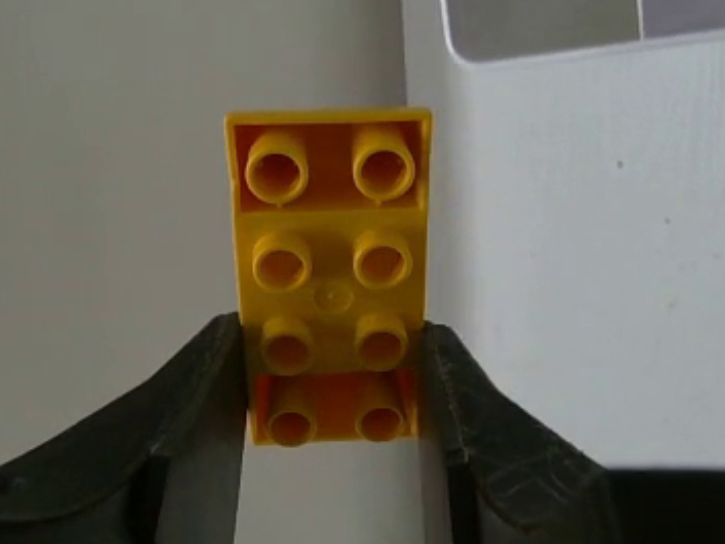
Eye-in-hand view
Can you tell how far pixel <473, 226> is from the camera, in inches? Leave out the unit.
18.0
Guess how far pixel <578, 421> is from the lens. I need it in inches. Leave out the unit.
16.4
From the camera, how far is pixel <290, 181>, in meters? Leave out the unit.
0.127
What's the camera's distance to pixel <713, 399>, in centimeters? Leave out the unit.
33.6
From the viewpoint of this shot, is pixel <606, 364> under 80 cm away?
Yes
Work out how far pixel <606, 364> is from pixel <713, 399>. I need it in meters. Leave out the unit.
0.060
